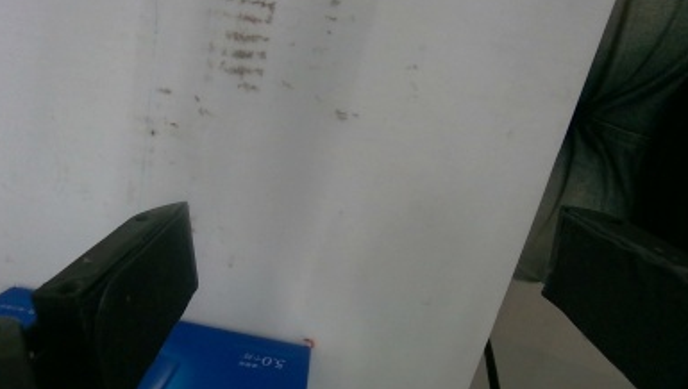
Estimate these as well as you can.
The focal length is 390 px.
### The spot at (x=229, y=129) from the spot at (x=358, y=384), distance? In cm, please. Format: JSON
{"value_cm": 23.9}

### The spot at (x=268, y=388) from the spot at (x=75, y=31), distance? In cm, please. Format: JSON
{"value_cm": 28.1}

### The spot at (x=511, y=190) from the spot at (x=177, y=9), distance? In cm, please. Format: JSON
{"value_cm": 27.1}

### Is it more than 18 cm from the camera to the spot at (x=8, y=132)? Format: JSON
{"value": true}

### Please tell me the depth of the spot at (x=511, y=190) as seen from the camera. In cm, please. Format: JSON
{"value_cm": 29.6}

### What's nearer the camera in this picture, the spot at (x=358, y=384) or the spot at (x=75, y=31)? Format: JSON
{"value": "spot at (x=75, y=31)"}

